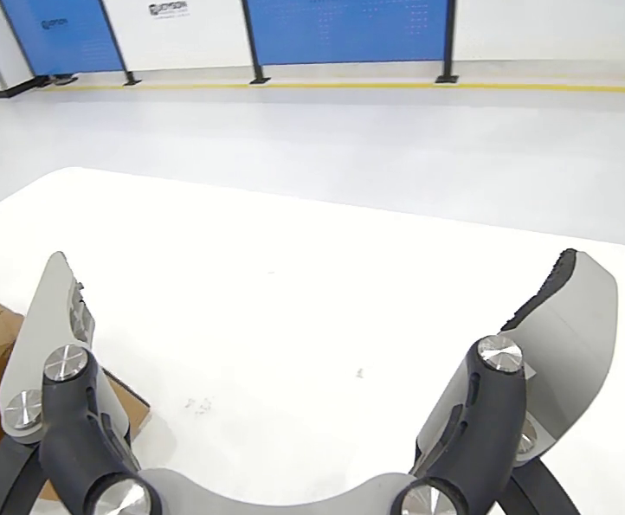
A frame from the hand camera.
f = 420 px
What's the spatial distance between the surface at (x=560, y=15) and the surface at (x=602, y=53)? 31.4 cm
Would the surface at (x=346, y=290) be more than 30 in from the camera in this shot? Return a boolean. False
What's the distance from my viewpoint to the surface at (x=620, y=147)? 179.0 cm
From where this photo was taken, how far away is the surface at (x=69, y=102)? 347.1 cm
